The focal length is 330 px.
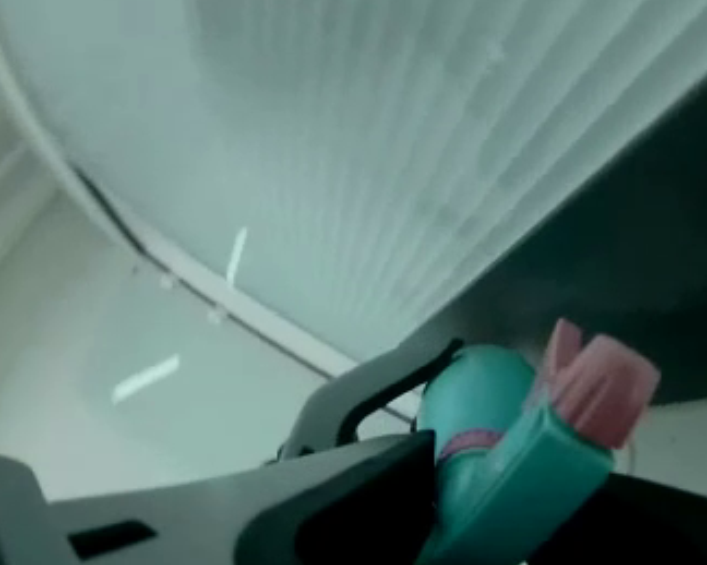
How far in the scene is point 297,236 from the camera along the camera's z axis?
1.572ft

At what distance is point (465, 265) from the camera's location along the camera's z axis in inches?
12.21

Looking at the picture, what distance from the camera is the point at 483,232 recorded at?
0.858 ft

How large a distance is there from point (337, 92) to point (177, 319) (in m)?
1.653

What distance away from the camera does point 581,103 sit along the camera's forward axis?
0.448 feet

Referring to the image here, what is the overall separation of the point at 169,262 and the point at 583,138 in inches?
69.50

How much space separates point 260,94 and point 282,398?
1.466 m

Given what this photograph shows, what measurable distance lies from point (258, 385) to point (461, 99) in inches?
62.47

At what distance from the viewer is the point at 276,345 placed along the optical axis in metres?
1.615

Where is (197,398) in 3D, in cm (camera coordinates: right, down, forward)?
(-74.5, 52.2, 154.7)

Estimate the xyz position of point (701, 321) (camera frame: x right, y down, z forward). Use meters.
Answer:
(0.205, 0.026, 0.125)

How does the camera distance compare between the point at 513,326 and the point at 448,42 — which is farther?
the point at 513,326

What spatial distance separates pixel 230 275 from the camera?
893 mm

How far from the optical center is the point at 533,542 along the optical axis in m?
0.063

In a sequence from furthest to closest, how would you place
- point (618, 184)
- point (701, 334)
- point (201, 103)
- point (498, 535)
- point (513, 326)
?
point (201, 103) → point (513, 326) → point (701, 334) → point (618, 184) → point (498, 535)

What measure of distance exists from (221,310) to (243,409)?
46.3 centimetres

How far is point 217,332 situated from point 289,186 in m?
1.404

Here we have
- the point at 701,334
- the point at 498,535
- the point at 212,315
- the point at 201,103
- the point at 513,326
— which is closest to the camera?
the point at 498,535

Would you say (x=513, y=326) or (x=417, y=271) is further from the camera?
(x=417, y=271)

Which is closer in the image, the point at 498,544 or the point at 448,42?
the point at 498,544

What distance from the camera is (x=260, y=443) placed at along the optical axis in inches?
59.47

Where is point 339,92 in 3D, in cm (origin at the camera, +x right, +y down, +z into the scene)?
(-1.8, -14.3, 24.0)

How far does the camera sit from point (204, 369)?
1.578 meters
